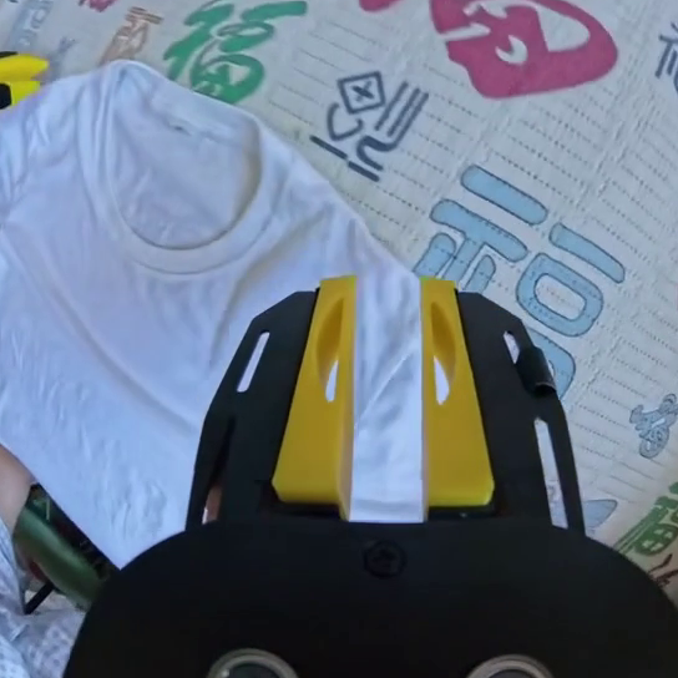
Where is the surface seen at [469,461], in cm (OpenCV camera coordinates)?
(2.5, 2.5, 6.5)

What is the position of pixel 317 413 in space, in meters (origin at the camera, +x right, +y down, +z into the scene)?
(-0.005, 0.016, 0.077)

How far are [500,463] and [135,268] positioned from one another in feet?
0.918

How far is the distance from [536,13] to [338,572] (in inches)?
11.27

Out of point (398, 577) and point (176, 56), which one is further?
point (176, 56)

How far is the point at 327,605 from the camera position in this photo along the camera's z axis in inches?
1.77

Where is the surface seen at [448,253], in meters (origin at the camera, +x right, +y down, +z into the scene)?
(0.065, -0.051, 0.197)

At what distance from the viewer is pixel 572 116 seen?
0.153m

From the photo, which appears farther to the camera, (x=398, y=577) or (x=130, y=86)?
(x=130, y=86)

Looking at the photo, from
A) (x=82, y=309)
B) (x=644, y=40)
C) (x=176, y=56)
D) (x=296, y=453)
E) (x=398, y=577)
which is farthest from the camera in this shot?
(x=82, y=309)

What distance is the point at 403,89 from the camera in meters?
0.175

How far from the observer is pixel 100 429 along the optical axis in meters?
0.325

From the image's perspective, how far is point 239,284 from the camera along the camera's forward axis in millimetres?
232

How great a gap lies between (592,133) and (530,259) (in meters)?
0.093

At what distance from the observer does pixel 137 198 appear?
9.21 inches

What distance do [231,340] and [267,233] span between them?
0.080m

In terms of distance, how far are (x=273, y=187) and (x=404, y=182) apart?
8.4cm

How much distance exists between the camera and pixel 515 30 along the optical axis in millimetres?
144

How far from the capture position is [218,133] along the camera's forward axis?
0.680 ft

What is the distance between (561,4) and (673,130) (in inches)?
4.61

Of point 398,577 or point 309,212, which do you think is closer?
point 398,577

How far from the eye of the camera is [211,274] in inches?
9.25

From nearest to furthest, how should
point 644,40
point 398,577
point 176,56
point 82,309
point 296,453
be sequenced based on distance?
point 398,577, point 296,453, point 644,40, point 176,56, point 82,309
